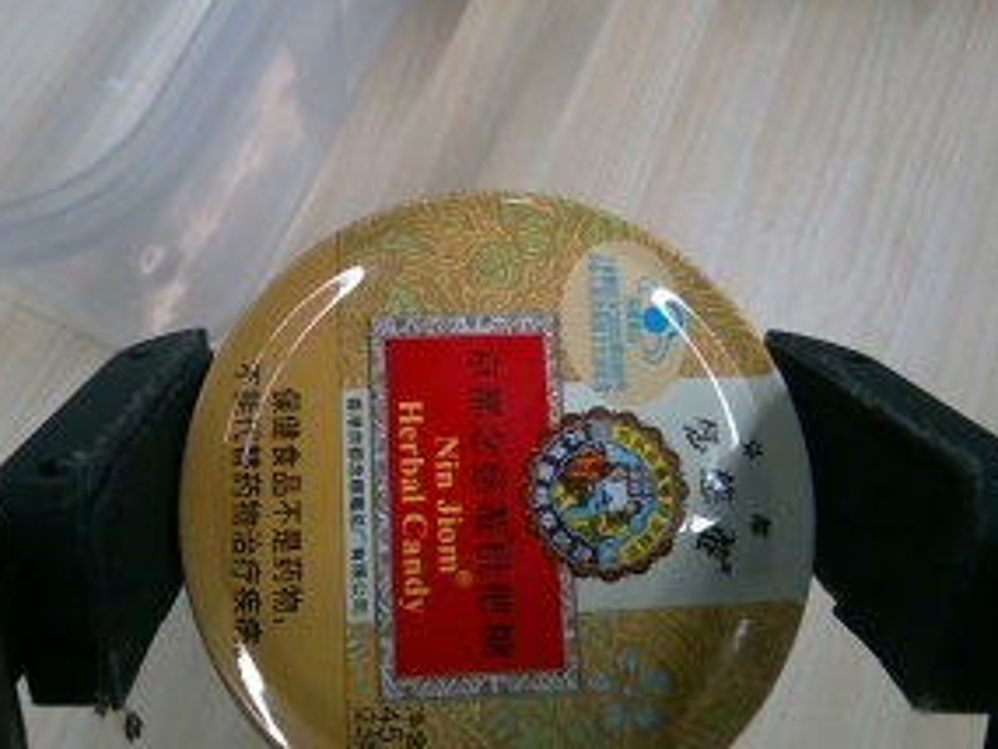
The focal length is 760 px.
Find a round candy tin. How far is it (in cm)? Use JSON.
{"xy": [495, 498], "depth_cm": 7.4}
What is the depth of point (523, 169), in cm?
23.8
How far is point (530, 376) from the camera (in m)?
0.08
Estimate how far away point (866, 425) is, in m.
0.08
